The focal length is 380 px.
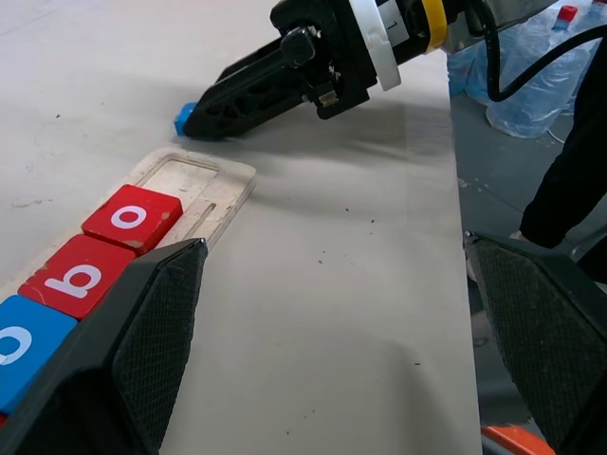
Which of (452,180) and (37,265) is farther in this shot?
(452,180)

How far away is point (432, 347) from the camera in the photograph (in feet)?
0.425

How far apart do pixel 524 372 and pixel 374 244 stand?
92 mm

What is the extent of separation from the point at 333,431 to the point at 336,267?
63 millimetres

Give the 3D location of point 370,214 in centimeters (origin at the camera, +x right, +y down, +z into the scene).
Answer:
(3.2, -0.6, 17.7)

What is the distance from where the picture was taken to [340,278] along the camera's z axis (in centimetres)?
15.0

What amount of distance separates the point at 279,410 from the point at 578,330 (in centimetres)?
8.4

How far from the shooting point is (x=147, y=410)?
66mm

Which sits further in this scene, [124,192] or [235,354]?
[124,192]

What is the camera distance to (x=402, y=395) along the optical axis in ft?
0.386

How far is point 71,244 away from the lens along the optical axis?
14.6cm

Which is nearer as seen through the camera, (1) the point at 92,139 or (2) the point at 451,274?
(2) the point at 451,274

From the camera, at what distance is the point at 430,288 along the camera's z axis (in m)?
0.148

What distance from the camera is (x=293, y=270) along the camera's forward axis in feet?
0.499

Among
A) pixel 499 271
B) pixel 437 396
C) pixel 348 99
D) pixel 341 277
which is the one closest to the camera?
pixel 499 271

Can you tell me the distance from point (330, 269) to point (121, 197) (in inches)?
3.83

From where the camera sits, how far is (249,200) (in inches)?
7.20

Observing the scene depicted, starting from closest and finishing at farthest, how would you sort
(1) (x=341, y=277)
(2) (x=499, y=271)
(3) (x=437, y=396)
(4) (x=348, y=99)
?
1. (2) (x=499, y=271)
2. (3) (x=437, y=396)
3. (1) (x=341, y=277)
4. (4) (x=348, y=99)

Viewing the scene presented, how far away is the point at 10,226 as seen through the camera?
16.6 cm

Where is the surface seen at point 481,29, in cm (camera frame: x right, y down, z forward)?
(8.4, -9.4, 17.4)

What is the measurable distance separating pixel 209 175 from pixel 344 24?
0.320 ft

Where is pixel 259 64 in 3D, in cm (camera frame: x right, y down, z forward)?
(-2.2, -8.1, 18.4)

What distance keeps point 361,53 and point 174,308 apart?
0.148 metres
